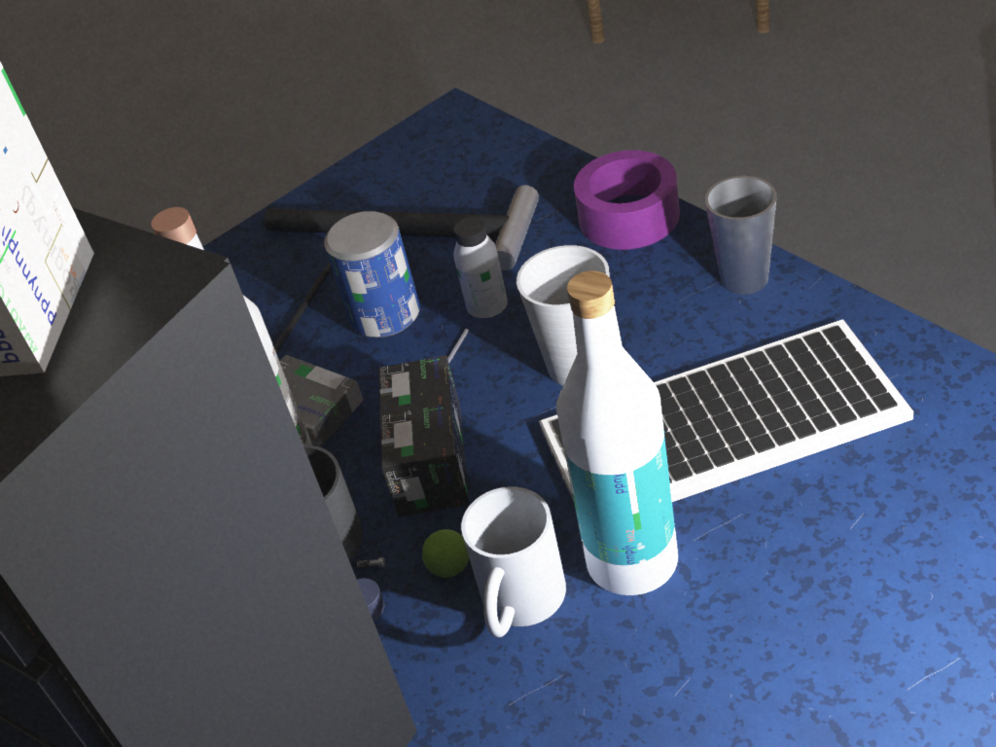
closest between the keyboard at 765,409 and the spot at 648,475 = the spot at 648,475
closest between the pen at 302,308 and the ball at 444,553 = the ball
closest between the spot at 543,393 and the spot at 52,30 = the spot at 543,393
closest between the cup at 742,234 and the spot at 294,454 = the spot at 294,454
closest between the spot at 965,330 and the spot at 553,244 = the spot at 553,244
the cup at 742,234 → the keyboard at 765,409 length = 0.2 m
